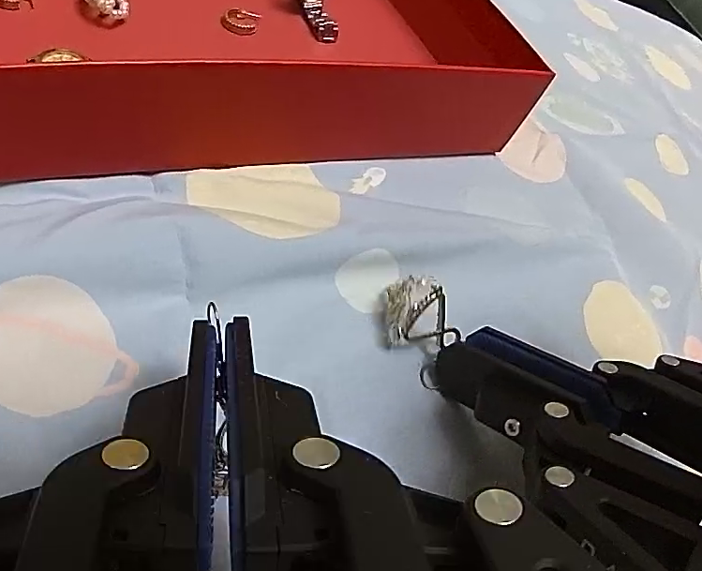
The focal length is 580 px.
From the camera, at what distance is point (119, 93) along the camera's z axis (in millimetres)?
146

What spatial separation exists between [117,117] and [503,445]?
15.8 centimetres

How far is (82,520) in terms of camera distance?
0.204 feet

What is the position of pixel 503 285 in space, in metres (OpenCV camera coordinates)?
(0.059, 0.001, 0.219)

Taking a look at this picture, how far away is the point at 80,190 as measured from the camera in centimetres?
16.9

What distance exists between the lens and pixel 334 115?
0.193 m

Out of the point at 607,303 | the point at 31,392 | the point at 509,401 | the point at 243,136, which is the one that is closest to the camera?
the point at 31,392

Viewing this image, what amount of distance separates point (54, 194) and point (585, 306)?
0.207 meters

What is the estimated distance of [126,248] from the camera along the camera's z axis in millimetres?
159

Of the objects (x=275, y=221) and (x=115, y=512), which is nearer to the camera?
(x=115, y=512)

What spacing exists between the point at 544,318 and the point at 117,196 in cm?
16.2

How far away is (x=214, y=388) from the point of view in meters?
0.100

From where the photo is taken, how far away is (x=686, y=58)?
1.666 feet

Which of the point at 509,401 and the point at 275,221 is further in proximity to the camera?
the point at 275,221

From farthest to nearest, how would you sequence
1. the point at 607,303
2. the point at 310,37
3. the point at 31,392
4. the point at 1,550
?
the point at 310,37
the point at 607,303
the point at 31,392
the point at 1,550

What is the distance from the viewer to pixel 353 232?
0.665 ft

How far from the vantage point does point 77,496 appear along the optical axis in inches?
2.59

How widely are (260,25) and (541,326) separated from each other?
18.3 centimetres

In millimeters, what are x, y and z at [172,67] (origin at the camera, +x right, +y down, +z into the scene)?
(-48, -59, 145)

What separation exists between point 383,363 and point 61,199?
11.3 centimetres

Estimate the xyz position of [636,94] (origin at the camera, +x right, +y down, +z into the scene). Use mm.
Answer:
(221, -130, 383)

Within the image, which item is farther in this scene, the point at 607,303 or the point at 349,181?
the point at 607,303

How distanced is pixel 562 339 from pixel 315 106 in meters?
0.128
